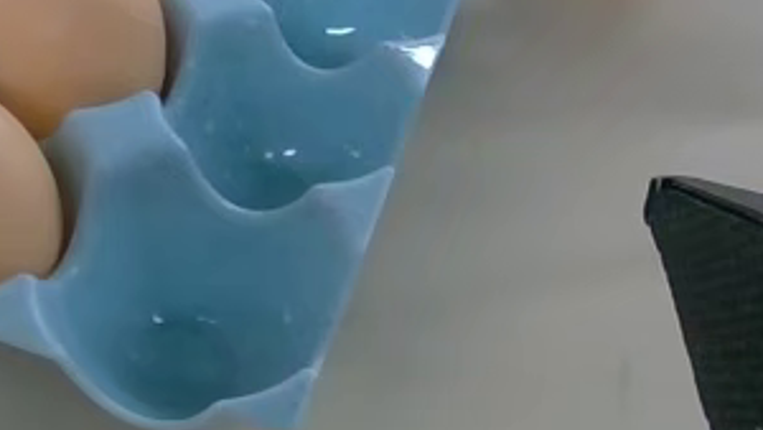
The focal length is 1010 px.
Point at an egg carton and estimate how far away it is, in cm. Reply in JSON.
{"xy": [273, 113], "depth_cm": 20.7}
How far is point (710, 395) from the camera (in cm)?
9.2
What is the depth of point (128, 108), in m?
0.180
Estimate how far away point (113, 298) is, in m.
0.170
